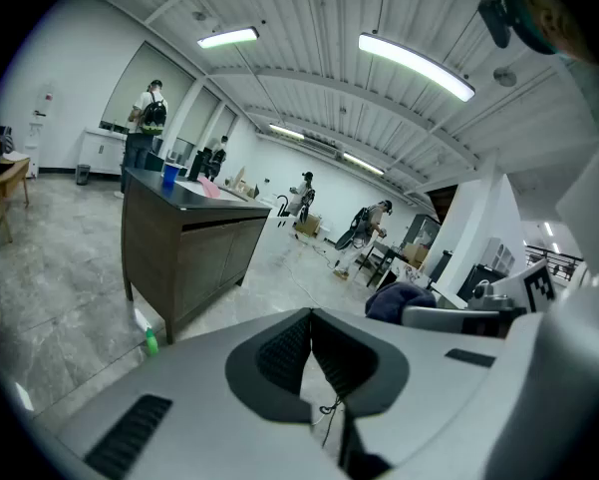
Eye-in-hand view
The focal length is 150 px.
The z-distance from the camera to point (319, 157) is 4.48 m.
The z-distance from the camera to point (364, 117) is 2.24 m.
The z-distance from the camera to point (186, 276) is 0.53 m.
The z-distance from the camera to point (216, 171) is 3.75 m.
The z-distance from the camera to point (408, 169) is 2.93 m.
